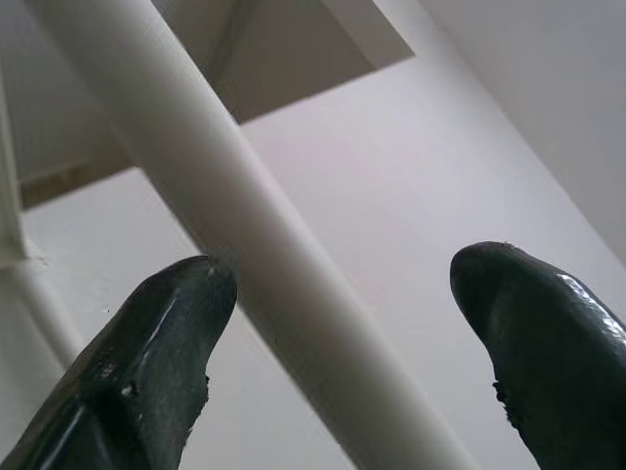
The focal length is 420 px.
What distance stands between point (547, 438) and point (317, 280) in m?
0.05

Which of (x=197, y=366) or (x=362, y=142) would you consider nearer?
(x=197, y=366)

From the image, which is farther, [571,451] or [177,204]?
[177,204]

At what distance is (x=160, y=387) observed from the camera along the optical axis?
0.06 meters

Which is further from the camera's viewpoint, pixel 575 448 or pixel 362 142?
pixel 362 142

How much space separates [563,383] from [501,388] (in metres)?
0.02

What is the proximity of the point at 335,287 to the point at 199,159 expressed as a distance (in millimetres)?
42

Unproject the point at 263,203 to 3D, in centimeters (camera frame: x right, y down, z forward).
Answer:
(-1.2, -0.7, 9.6)

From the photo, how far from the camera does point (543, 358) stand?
0.228ft

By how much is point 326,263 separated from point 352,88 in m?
0.82

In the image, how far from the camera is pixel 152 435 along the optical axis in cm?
6.3

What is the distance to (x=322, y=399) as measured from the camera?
0.10 meters

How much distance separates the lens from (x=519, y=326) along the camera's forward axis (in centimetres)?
7.6

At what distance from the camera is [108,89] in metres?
0.09

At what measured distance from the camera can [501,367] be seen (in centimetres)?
8.3

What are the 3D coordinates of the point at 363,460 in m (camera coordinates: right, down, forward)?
(0.012, 0.052, 0.097)

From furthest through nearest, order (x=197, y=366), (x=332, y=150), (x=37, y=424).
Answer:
(x=332, y=150) > (x=197, y=366) > (x=37, y=424)

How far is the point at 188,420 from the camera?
0.08 meters

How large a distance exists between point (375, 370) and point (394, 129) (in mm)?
809

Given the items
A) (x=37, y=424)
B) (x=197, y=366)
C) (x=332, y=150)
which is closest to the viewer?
(x=37, y=424)

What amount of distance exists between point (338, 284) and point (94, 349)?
5.3 cm

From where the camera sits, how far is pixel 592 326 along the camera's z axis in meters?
0.06

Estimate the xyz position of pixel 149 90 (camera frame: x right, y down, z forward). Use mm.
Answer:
(-36, -32, 89)
